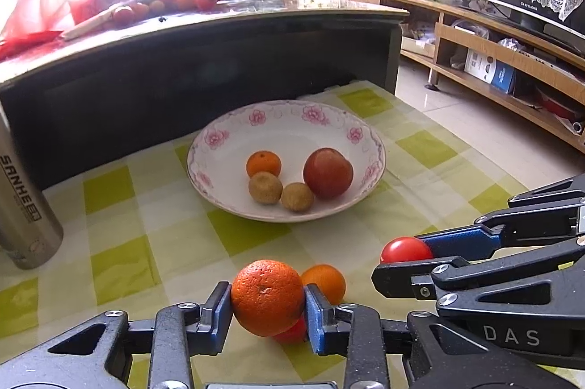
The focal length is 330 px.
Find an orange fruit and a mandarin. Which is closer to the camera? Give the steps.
Orange fruit: at (267, 290), depth ≈ 13.6 cm
Mandarin: at (263, 161), depth ≈ 29.3 cm
Compare the depths: 13.6 < 29.3
Closer to the camera: orange fruit
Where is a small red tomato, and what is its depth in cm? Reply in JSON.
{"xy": [404, 247], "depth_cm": 16.2}
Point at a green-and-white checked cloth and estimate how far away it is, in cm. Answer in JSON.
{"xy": [143, 246], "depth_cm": 26.6}
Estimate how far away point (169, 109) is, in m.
0.350
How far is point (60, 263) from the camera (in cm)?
25.3
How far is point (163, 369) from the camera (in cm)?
6.9
